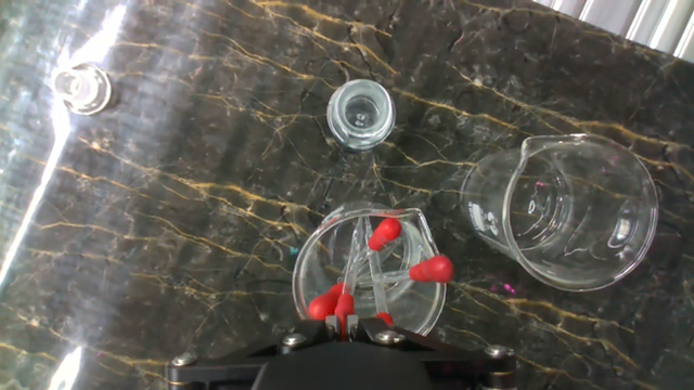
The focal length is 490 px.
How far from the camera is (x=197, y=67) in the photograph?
36.7 centimetres

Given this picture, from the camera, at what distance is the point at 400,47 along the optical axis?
36.7 centimetres

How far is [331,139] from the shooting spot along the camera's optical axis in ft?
1.216

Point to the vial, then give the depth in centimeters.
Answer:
[360,114], 30.3 centimeters

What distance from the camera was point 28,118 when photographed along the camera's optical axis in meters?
0.369

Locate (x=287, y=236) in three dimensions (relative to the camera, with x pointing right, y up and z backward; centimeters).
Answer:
(-4.8, -3.5, -37.4)

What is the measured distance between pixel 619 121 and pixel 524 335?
0.177 metres

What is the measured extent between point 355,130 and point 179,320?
0.671 ft

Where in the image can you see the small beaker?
(371,270)

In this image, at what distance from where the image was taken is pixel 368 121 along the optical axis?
30.3 centimetres

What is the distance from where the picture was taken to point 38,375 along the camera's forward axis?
1.242ft

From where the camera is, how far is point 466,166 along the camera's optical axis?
0.372 metres

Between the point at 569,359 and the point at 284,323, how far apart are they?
0.221 meters

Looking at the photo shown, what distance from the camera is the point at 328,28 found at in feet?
1.202

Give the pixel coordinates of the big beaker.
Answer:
(564, 211)

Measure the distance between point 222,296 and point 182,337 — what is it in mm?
44

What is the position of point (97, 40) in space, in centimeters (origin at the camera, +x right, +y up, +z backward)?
(-18.8, 11.2, -36.6)
